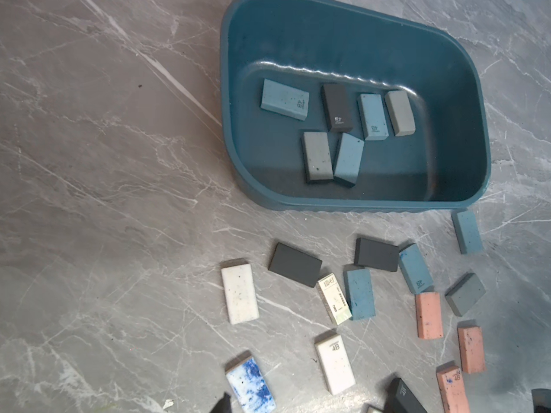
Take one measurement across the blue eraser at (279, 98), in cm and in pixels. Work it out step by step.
Physical span ≈ 4.4 cm
Edges: (262, 93), (308, 107)
Span in pixels = √((308 - 262)² + (107 - 93)²) = 48 px
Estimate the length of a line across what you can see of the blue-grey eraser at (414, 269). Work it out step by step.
Physical span ≈ 4.6 cm
Edges: (405, 248), (424, 291)
Span in pixels = √((424 - 405)² + (291 - 248)²) = 47 px
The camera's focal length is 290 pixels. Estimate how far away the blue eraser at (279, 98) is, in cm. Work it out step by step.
Depth = focal length × physical span / span in pixels = 290 × 4.4 / 48 = 26.6 cm
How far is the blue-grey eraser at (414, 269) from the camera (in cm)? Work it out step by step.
Depth = focal length × physical span / span in pixels = 290 × 4.6 / 47 = 28.4 cm
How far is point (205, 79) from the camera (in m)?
0.267
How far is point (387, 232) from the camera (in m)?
0.307
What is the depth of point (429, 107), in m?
0.332
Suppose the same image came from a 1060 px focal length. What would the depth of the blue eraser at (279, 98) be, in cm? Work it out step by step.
Depth = focal length × physical span / span in pixels = 1060 × 4.4 / 48 = 97.2 cm
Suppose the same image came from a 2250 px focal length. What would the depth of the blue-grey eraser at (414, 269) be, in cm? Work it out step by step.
Depth = focal length × physical span / span in pixels = 2250 × 4.6 / 47 = 220.2 cm
